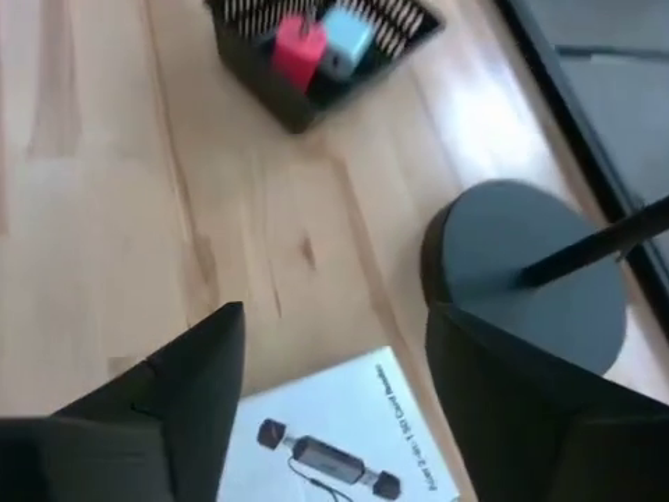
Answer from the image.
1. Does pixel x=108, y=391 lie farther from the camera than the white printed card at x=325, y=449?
no
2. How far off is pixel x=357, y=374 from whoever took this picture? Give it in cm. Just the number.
25
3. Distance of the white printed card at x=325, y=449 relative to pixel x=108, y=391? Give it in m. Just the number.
0.18
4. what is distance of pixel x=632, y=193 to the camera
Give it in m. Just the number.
0.41
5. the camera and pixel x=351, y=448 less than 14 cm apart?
no
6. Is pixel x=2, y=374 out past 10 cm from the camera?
yes
